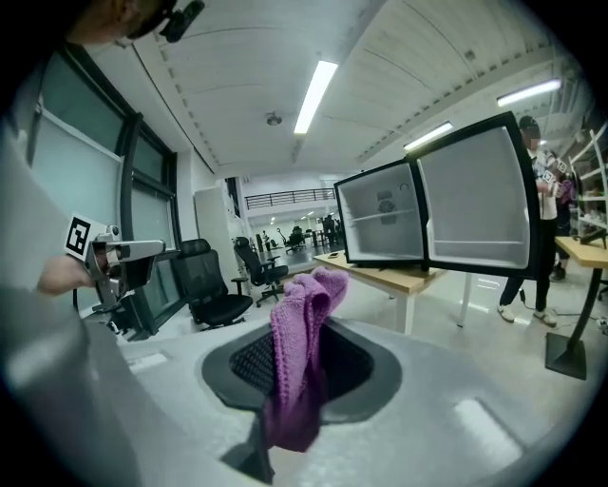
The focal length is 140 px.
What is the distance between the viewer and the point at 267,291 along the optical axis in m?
2.272

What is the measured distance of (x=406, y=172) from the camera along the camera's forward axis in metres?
0.512

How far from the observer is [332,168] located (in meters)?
3.502

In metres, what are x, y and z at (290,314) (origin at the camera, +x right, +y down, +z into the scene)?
(-0.009, 0.040, 0.079)

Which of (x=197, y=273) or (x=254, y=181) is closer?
(x=197, y=273)

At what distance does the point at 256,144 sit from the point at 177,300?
2932 millimetres

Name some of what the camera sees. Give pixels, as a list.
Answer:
- person [545, 249]
- purple knitted cloth [298, 358]

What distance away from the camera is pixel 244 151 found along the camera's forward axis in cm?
248.2

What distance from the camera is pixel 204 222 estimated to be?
1.670 m

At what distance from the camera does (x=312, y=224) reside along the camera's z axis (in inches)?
180.51

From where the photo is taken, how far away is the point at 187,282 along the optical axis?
3.770 ft

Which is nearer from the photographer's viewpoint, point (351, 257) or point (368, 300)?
point (351, 257)

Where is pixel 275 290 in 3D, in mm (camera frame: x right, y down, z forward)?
(-491, 726, 2236)

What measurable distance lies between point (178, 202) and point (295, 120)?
2195 millimetres

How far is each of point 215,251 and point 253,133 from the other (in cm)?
207.4

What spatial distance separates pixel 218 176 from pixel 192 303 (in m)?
2.886

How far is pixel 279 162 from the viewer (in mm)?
3118

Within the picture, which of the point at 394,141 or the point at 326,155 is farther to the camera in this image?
the point at 326,155
